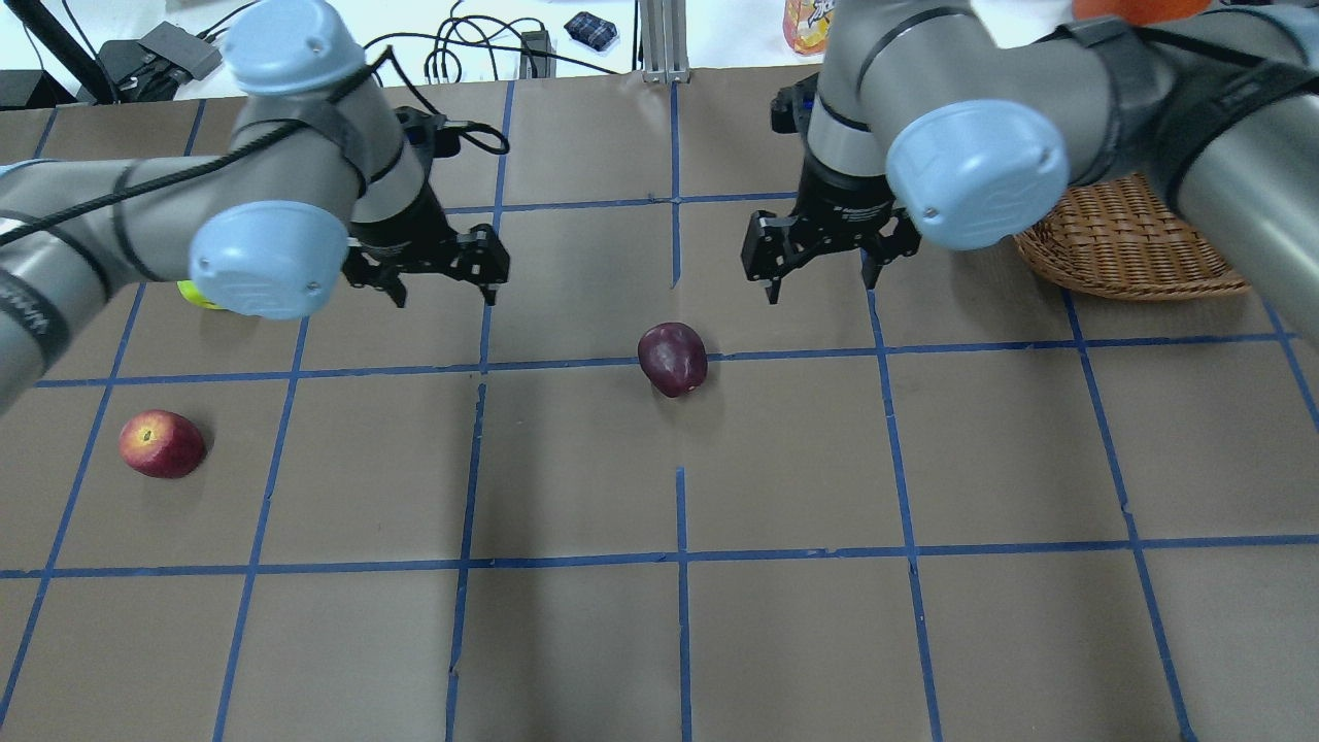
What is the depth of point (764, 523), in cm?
79.6
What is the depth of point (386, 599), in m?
0.781
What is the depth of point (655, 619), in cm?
76.2
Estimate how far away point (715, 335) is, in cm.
89.6
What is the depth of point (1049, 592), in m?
0.751
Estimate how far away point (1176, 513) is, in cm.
77.5
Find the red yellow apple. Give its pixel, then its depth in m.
(157, 443), 0.806 m
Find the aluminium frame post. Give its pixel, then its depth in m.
(663, 23), 0.977 m
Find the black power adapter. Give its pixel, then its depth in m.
(538, 57), 1.172 m
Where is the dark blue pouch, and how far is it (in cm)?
(593, 32), 120.9 cm
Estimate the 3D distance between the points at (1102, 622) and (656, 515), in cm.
47.2
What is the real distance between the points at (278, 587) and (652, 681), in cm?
42.7
